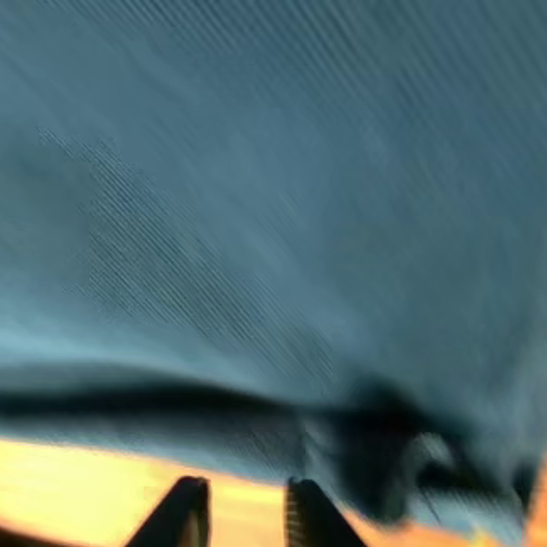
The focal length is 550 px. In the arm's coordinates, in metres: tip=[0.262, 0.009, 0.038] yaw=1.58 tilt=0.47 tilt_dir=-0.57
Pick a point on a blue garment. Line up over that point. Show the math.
Blue garment: at (215, 235)
Where the gripper would land: (294, 339)
Offset right in the image ≈ -0.018 m
Offset up in the image ≈ 0.023 m
Image right, in the arm's axes = (cos(yaw), sin(yaw)) = (cos(1.58), sin(1.58)) = (-0.009, 1.000)
Image up, in the arm's axes = (-sin(yaw), cos(yaw)) = (-1.000, -0.009)
Move = offset right × image right + offset up × image up = -0.018 × (-0.009, 1.000) + 0.023 × (-1.000, -0.009) = (-0.023, -0.018) m
Target = tip + move = (0.262, 0.009) + (-0.023, -0.018) = (0.239, -0.009) m
Length of the move = √((-0.023)² + (-0.018)²) = 0.029 m
Lined up already (within 0.02 m)? 0.029 ≥ 0.02, so no
